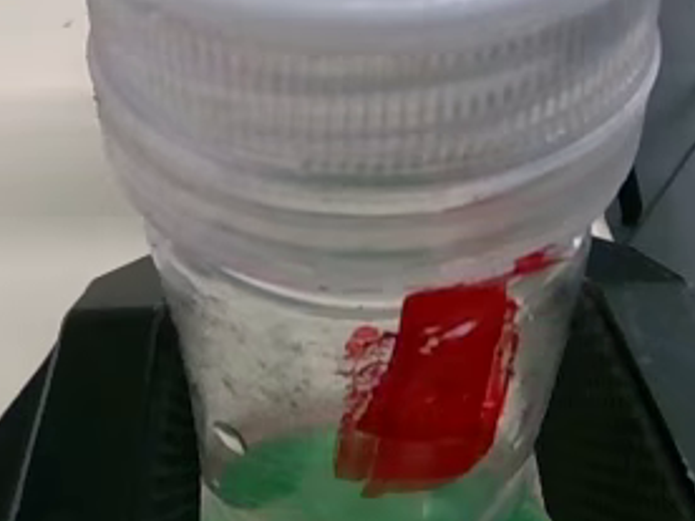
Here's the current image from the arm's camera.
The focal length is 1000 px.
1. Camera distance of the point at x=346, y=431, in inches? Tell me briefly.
The range from the camera to the point at x=346, y=431 is 2.8 inches.
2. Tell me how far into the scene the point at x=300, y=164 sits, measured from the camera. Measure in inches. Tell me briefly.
The depth of the point at x=300, y=164 is 2.2 inches.
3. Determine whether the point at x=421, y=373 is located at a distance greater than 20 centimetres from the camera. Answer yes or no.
No.
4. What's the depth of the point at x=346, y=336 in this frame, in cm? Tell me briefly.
The point at x=346, y=336 is at a depth of 6.5 centimetres.
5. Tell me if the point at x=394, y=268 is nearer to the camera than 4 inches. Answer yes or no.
Yes.
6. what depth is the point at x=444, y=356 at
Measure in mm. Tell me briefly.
The distance between the lens and the point at x=444, y=356 is 67 millimetres.
